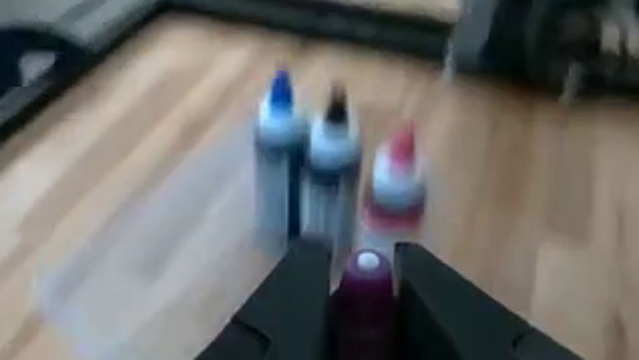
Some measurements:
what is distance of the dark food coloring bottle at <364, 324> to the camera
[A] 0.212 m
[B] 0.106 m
B
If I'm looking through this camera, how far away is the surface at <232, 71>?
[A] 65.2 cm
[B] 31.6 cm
A
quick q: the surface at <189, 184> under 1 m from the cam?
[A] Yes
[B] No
A
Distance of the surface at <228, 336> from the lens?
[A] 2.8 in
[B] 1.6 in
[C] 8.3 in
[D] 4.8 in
A
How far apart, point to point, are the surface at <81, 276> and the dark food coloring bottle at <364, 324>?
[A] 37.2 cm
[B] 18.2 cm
A
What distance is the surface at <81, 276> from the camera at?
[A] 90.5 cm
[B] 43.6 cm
B
